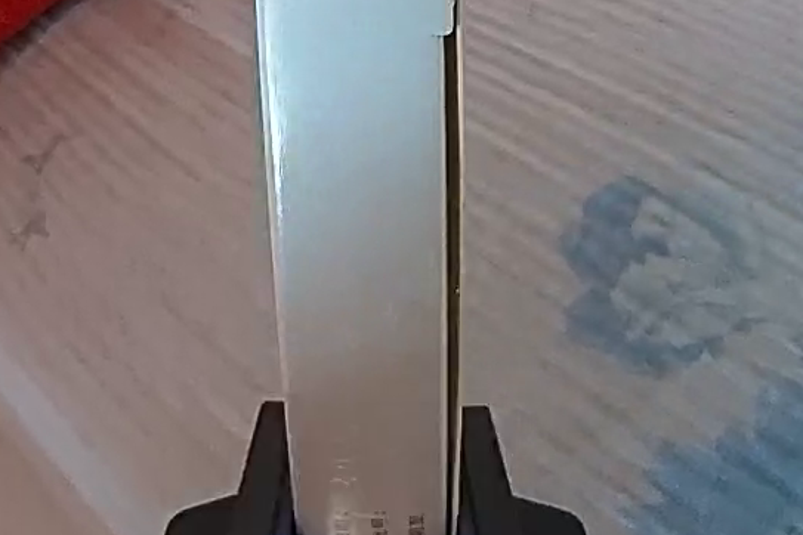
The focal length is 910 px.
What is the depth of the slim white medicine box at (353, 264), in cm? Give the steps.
True size ≈ 1.7 cm
Edges: (274, 266), (457, 262)
Apparent size = sqrt((457 - 274)^2 + (266 - 262)^2) = 183 px
Depth = focal length * true size / apparent size = 910 * 1.7 / 183 = 8.5 cm
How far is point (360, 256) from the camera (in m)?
0.083
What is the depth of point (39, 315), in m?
0.326
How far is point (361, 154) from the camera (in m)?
0.081
